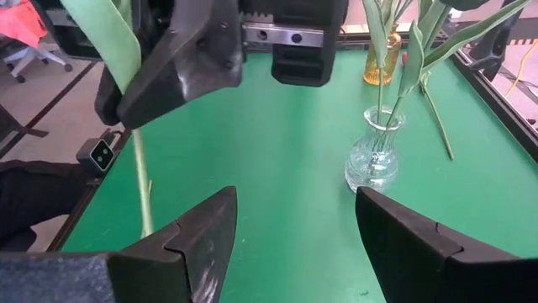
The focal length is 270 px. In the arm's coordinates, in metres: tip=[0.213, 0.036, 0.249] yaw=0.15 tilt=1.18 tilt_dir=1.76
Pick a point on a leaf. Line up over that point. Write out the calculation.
Leaf: at (481, 28)
Where the gripper would land: below the picture
Offset right in the picture ≈ 0.142 m
Offset up in the picture ≈ 0.140 m
Picture right, in the arm's axes = (cos(yaw), sin(yaw)) = (cos(0.15), sin(0.15)) = (0.989, 0.149)
Picture up, in the arm's axes = (-sin(yaw), cos(yaw)) = (-0.149, 0.989)
Move = offset right × picture right + offset up × picture up = 0.142 × (0.989, 0.149) + 0.140 × (-0.149, 0.989) = (0.120, 0.160) m
Goal = tip + move = (0.213, 0.036) + (0.120, 0.160) = (0.333, 0.196) m
Length of the move = √(0.120² + 0.160²) = 0.200 m
Lined up before the move (within 0.02 m)? 0.200 ≥ 0.02, so no
